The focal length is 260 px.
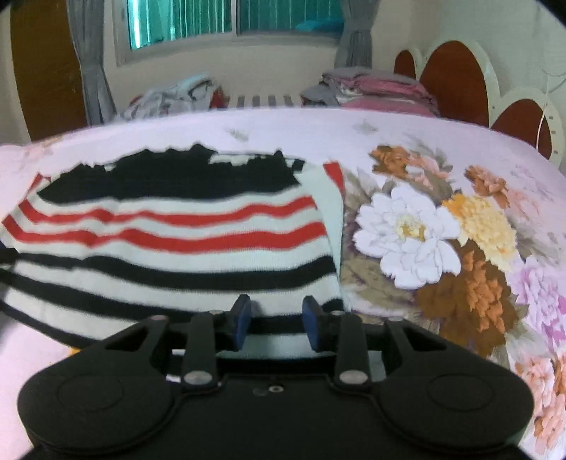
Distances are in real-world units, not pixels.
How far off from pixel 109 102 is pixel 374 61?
195.5cm

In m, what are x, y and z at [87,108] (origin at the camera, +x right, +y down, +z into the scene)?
(-1.387, -0.972, 1.362)

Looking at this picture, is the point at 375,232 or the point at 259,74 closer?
the point at 375,232

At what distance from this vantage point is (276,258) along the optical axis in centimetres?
19.6

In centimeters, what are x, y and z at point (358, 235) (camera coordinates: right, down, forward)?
(7.6, -0.6, 24.2)

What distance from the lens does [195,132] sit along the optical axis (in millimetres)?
413

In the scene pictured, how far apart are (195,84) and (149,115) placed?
0.34 meters

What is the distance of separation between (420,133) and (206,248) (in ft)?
1.50

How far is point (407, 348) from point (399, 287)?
0.14 metres

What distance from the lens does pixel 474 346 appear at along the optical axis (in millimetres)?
151

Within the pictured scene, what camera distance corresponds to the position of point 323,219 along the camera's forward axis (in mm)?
235

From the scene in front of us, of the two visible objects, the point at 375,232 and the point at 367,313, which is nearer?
the point at 367,313

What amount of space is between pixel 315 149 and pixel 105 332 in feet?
1.12

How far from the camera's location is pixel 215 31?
1.38m

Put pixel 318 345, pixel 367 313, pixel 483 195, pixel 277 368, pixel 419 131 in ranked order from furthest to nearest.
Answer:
pixel 419 131, pixel 483 195, pixel 367 313, pixel 277 368, pixel 318 345

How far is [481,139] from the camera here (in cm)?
43.2

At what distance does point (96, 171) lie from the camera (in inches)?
12.38

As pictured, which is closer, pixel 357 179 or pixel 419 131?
pixel 357 179

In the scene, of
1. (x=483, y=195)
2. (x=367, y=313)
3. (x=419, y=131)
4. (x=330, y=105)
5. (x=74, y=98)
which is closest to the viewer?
(x=367, y=313)

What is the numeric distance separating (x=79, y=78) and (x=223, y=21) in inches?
46.25

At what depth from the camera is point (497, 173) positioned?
1.097ft

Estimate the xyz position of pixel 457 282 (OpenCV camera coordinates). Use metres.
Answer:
(0.164, 0.037, 0.197)

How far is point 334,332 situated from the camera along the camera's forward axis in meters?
0.09
